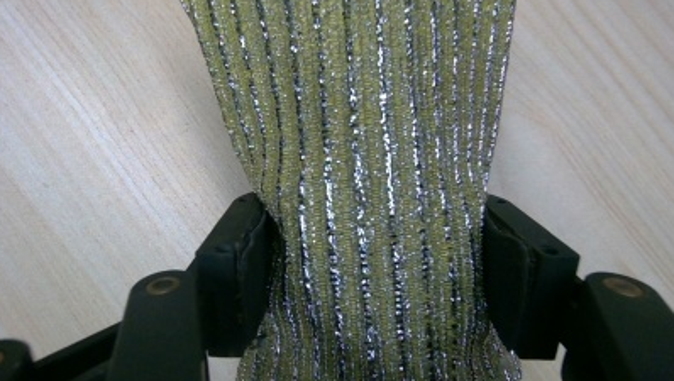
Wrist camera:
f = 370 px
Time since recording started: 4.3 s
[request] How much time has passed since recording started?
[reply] 4.3 seconds have passed since recording started.
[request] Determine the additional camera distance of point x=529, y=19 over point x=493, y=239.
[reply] Point x=529, y=19 sits 0.059m further back.
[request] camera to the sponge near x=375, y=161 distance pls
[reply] Looks like 0.076m.
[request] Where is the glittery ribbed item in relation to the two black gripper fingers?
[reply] The glittery ribbed item is between the two black gripper fingers.
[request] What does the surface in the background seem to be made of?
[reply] It seems to be made of light wood or a wood-look laminate.
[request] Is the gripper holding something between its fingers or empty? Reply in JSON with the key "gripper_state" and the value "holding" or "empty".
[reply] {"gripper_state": "holding"}
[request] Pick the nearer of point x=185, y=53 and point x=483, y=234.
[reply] Point x=483, y=234.
